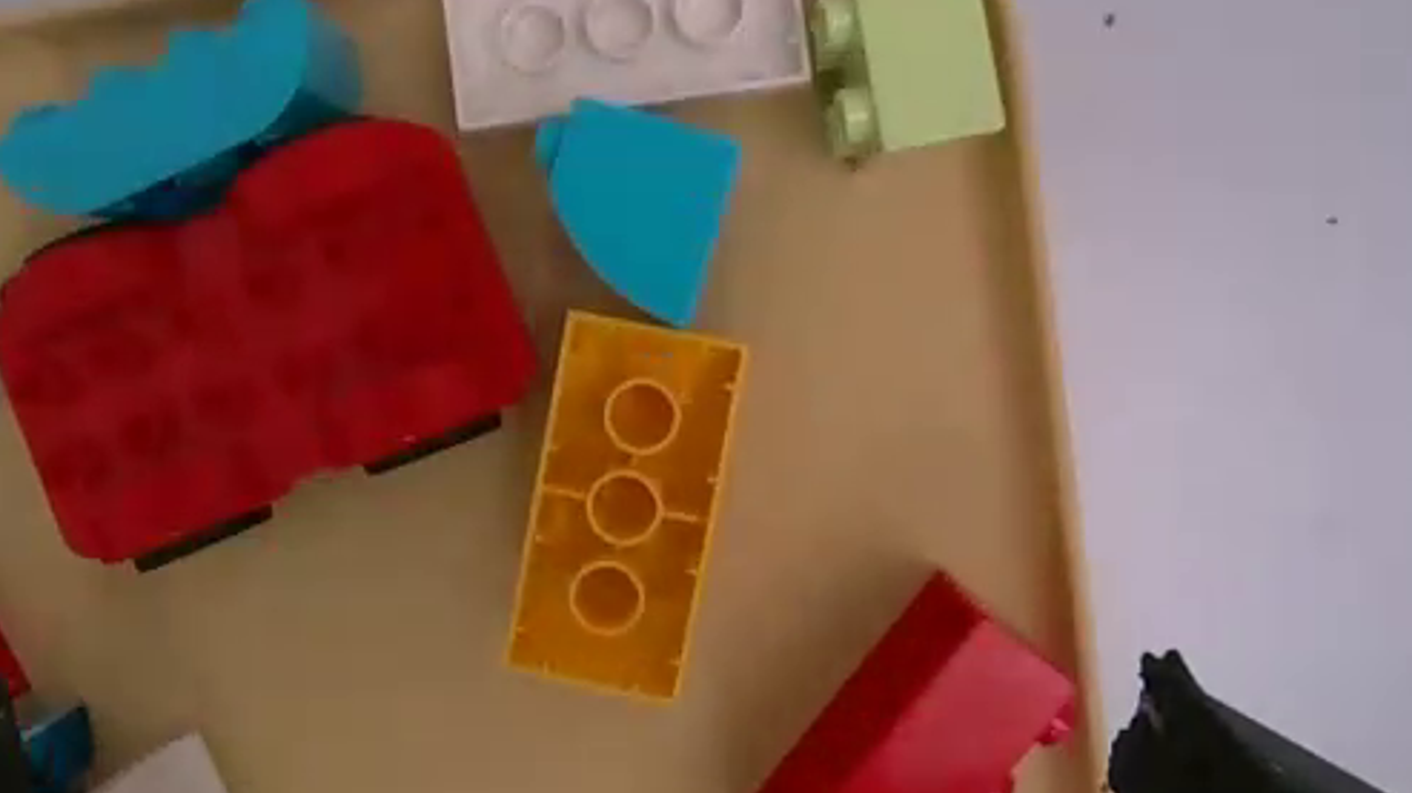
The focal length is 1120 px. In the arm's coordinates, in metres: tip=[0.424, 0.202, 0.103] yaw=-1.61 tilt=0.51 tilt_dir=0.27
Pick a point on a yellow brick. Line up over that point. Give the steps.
Yellow brick: pixel (625, 505)
Going straight down, the gripper lands at: (666, 551)
Offset right in the picture: about -0.007 m
Offset up in the picture: about 0.009 m
Picture right, in the arm's axes = (cos(yaw), sin(yaw)) = (cos(-1.61), sin(-1.61)) = (-0.039, -0.999)
Picture up, in the arm's axes = (-sin(yaw), cos(yaw)) = (0.999, -0.039)
Move = offset right * picture right + offset up * picture up = -0.007 * (-0.039, -0.999) + 0.009 * (0.999, -0.039) = (0.009, 0.007) m
Goal = tip + move = (0.424, 0.202) + (0.009, 0.007) = (0.433, 0.209) m
Distance to move = sqrt(0.009^2 + 0.007^2) = 0.011 m
Lined up before moving (within 0.02 m)? 0.011 < 0.02, so yes
